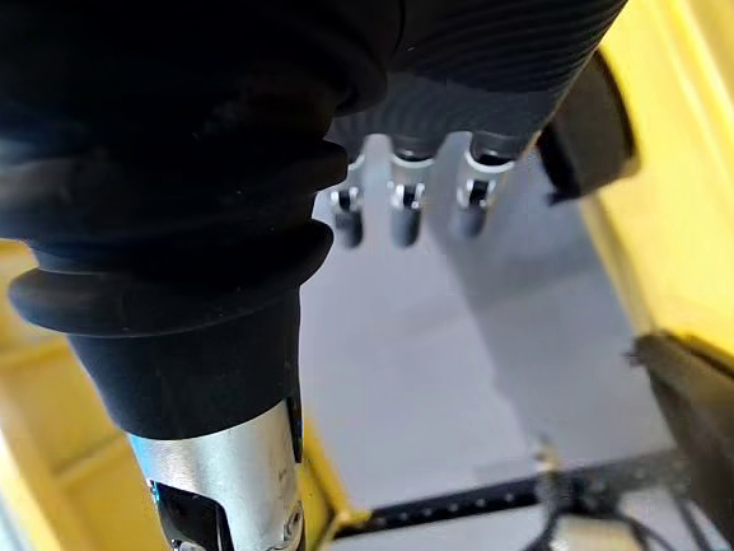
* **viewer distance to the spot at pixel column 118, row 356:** 6 cm
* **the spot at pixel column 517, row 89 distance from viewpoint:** 9 cm
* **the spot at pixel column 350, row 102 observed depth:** 7 cm
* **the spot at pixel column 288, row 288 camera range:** 7 cm
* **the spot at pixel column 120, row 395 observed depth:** 7 cm
